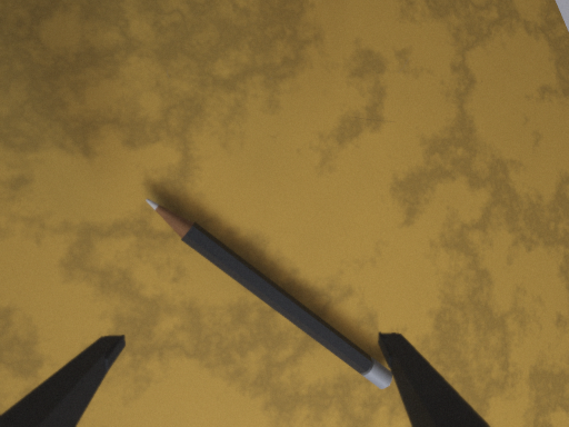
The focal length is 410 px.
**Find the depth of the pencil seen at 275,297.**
It's roughly 18.9 cm from the lens.

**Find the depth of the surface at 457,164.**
It's roughly 23.9 cm from the lens.

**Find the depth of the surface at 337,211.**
It's roughly 21.3 cm from the lens.

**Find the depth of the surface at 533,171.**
It's roughly 25.8 cm from the lens.

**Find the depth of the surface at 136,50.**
It's roughly 18.8 cm from the lens.

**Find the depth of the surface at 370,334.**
It's roughly 21.3 cm from the lens.

